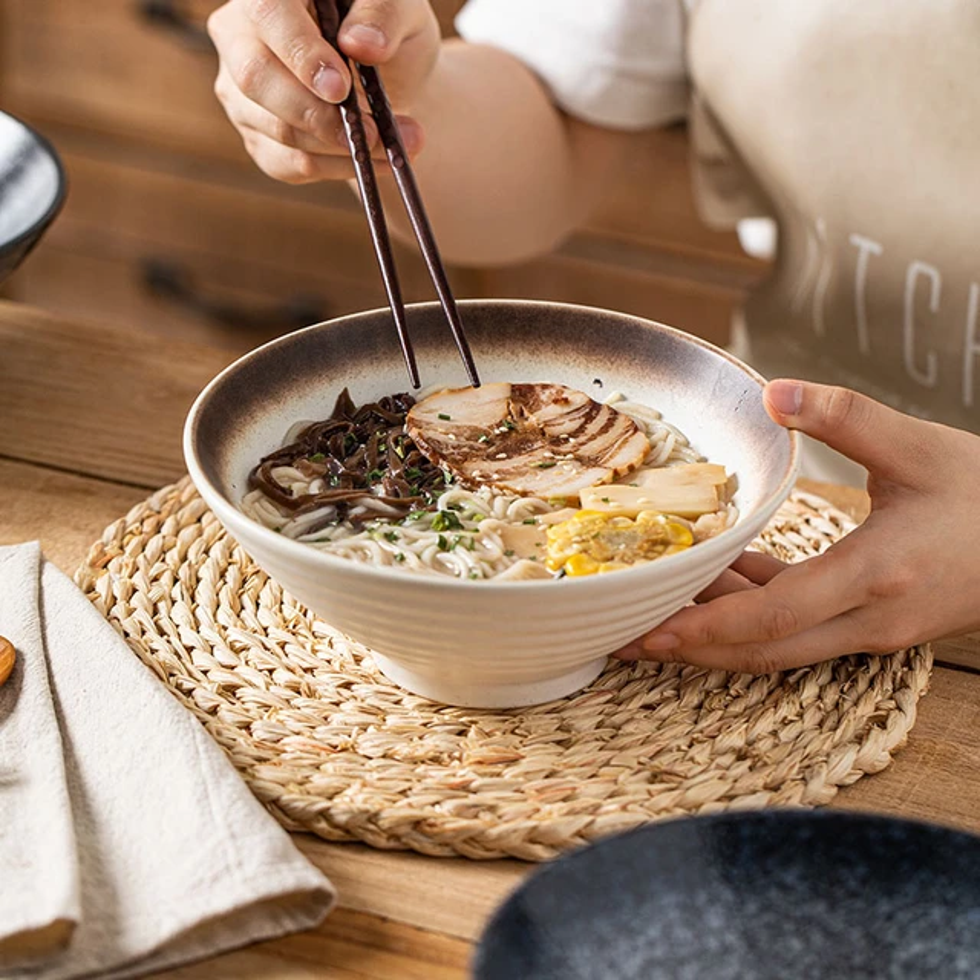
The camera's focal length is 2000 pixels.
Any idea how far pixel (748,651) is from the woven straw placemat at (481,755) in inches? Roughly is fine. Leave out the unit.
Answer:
4
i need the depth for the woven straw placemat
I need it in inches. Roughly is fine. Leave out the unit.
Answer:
26
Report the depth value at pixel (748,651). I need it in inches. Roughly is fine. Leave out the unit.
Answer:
27
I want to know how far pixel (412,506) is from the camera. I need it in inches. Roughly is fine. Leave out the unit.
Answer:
28
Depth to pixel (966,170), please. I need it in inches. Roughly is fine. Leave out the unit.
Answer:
38
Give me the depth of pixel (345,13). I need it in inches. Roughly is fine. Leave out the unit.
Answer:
33
